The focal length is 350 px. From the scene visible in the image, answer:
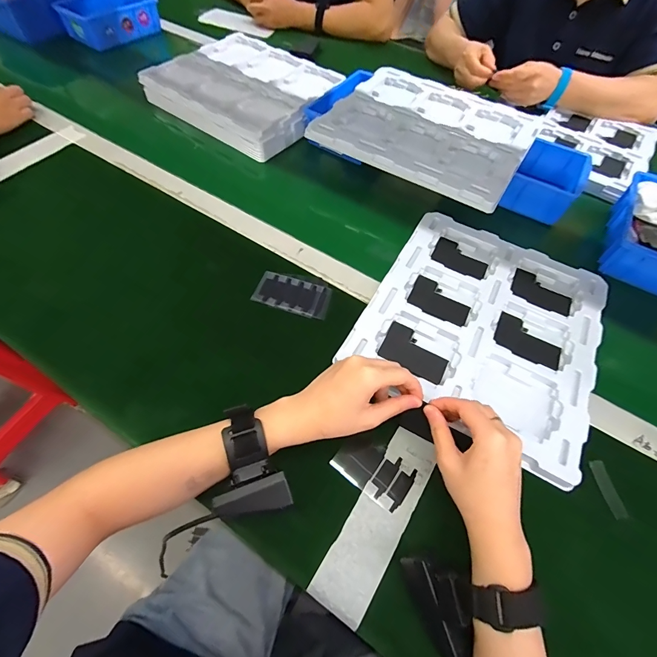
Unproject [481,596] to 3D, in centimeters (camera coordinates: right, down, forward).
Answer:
(11.5, 20.0, 26.2)

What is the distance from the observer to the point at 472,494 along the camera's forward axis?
28.1cm

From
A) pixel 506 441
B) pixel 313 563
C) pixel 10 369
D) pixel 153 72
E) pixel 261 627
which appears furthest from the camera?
pixel 10 369

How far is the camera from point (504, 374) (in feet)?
1.363

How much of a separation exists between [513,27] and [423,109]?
0.458 m

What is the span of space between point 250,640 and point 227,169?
731 millimetres

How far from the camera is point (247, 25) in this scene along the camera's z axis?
0.935 m

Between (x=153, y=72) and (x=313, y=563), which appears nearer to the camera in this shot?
(x=313, y=563)

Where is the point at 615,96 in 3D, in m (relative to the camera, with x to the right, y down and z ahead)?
(0.576, -0.466, 0.704)

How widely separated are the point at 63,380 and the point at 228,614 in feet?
1.212

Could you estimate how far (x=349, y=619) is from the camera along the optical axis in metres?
0.295

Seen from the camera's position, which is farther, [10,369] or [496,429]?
[10,369]

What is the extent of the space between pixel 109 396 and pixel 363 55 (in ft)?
3.161

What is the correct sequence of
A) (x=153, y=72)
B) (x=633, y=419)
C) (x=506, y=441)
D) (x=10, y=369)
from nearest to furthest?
(x=506, y=441), (x=633, y=419), (x=153, y=72), (x=10, y=369)

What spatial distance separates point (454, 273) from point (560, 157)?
32.8cm

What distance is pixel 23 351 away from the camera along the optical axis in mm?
413

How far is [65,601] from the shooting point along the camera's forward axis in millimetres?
844

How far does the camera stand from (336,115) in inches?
22.82

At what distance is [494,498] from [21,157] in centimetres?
85.0

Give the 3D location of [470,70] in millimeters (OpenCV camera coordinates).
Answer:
(284, -515, 700)

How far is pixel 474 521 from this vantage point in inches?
10.92

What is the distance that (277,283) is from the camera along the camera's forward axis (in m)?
0.475
